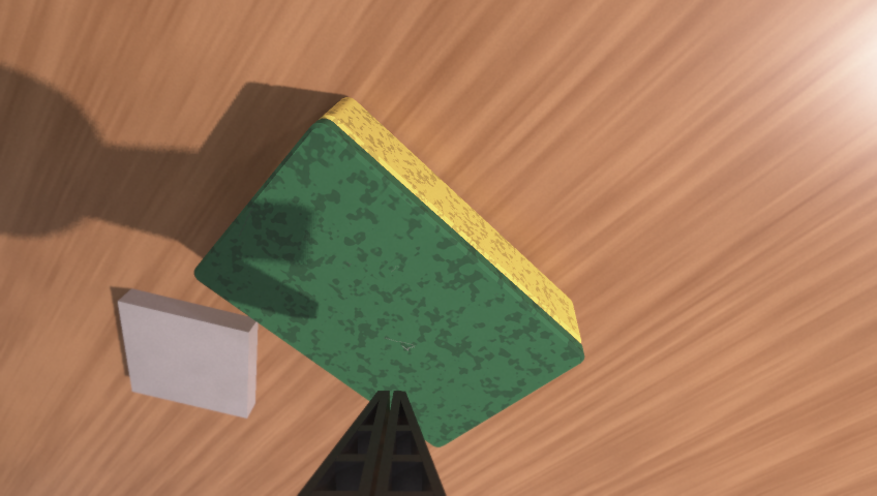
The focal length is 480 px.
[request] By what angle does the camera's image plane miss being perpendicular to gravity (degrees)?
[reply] 31
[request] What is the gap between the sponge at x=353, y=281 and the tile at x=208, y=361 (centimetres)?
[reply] 2.8
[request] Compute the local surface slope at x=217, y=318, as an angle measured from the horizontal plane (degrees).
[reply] 89
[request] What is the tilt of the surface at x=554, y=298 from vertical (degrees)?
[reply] 0
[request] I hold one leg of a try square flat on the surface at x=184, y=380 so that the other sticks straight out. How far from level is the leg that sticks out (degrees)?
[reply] 90
